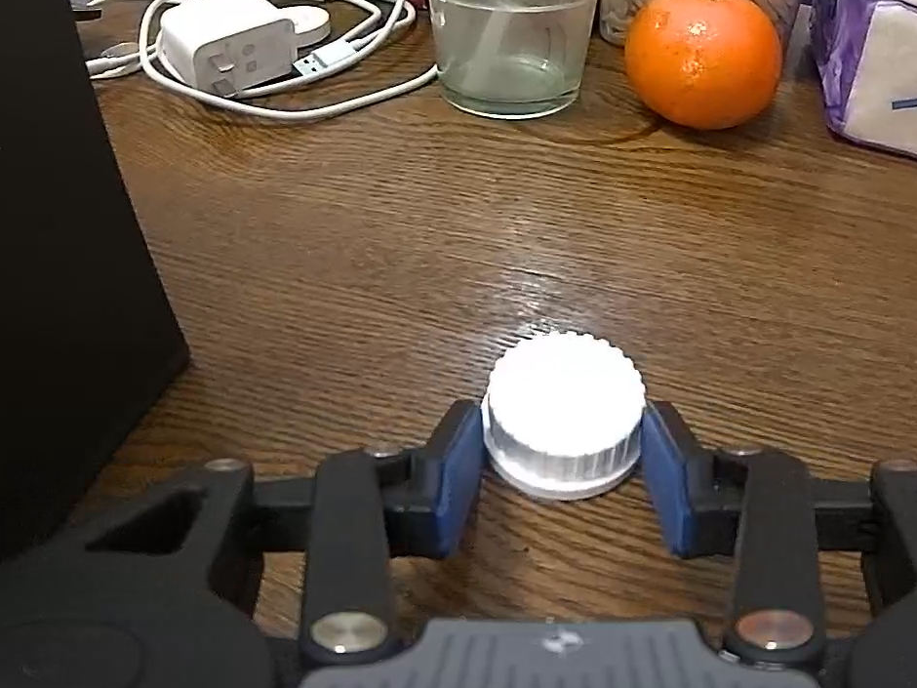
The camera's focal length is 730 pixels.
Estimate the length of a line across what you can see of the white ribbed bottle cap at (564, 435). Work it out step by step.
Physical span ≈ 3.8 cm
Opposite edges: (564, 332), (564, 500)
Span in pixels = 500 − 332 = 168 px
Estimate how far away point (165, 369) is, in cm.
17.2
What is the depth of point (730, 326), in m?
0.213
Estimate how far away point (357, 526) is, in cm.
8.0
